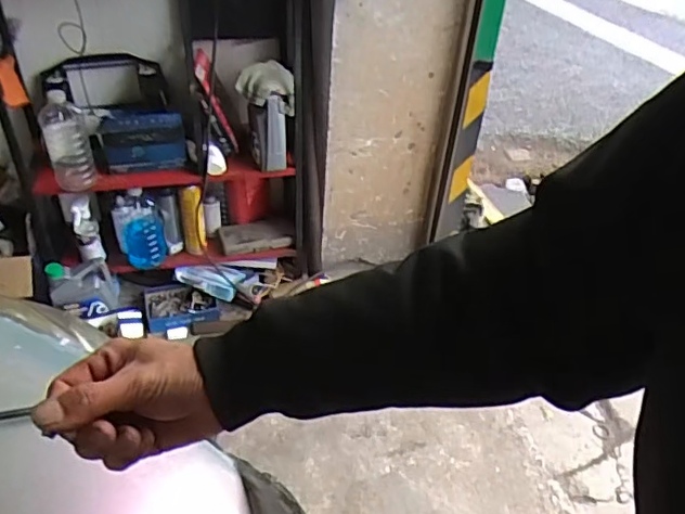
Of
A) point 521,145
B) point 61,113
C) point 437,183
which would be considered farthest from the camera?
point 521,145

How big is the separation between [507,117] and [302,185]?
1367 mm

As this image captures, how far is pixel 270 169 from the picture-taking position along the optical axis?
1.679 m

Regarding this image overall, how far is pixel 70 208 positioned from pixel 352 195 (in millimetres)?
755

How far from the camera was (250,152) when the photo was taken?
1.661 m

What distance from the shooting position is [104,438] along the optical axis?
365 mm

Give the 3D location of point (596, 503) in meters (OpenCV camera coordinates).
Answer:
(0.654, 0.634, 1.604)

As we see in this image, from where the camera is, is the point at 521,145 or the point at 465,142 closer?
the point at 465,142

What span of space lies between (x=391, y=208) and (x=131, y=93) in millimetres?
777

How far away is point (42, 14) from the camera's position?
1377mm

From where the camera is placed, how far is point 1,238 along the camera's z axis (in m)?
1.571

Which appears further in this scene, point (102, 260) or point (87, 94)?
point (102, 260)

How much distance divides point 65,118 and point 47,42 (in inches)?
6.91

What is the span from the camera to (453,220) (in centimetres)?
194.3

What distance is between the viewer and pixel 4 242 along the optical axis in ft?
5.144

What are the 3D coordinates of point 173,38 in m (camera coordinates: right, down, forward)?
(-0.384, -0.498, 1.422)

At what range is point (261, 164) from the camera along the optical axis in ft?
5.468

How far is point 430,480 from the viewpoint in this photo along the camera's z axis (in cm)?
152.3

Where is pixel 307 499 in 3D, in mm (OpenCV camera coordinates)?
(-83, 572, 1473)

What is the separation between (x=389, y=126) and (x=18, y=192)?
0.950 meters

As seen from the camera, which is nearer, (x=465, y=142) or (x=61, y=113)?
(x=61, y=113)

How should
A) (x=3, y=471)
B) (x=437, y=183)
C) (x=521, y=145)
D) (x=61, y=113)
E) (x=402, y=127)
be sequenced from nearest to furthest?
(x=3, y=471)
(x=61, y=113)
(x=402, y=127)
(x=437, y=183)
(x=521, y=145)

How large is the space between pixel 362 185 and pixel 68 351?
1.170 m
